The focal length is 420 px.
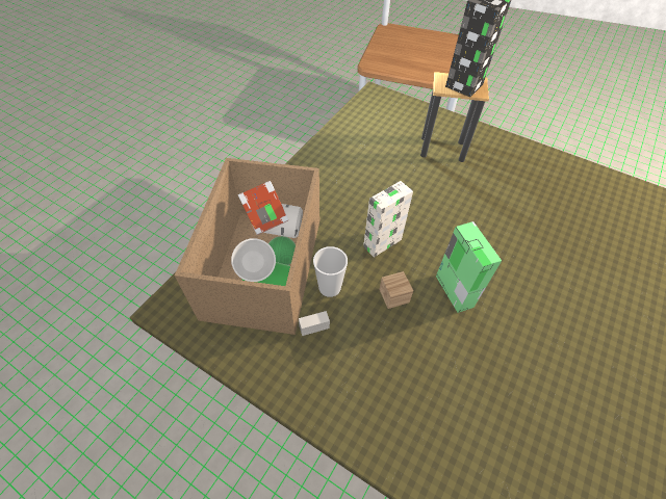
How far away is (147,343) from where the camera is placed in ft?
4.868

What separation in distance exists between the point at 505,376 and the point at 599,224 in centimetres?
49.9

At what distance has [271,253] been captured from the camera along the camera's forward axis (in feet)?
2.738

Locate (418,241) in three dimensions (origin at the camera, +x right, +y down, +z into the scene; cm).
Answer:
(20.0, -1.8, 98.6)

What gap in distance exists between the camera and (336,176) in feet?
3.642

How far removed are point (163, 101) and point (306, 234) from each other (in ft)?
6.226

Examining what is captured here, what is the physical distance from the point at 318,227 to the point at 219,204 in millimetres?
248

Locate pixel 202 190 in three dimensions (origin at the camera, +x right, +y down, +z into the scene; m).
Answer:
(-0.594, -0.267, 1.922)

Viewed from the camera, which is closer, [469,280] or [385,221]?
[469,280]

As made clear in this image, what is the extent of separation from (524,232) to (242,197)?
66.2 cm

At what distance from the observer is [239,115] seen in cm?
224.8

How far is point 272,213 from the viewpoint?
33.49 inches

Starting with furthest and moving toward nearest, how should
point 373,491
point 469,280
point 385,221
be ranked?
1. point 373,491
2. point 385,221
3. point 469,280

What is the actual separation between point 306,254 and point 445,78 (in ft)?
1.870

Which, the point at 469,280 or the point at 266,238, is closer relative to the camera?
the point at 469,280

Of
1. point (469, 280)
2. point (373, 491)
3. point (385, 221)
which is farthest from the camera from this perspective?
point (373, 491)

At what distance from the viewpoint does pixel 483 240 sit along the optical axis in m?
0.771

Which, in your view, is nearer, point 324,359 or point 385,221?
point 324,359

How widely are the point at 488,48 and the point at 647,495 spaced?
879 mm

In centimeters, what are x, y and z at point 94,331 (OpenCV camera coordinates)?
(-85.2, 29.2, 150.8)

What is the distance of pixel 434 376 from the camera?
2.616ft

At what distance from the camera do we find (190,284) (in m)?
0.737

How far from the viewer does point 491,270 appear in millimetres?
766
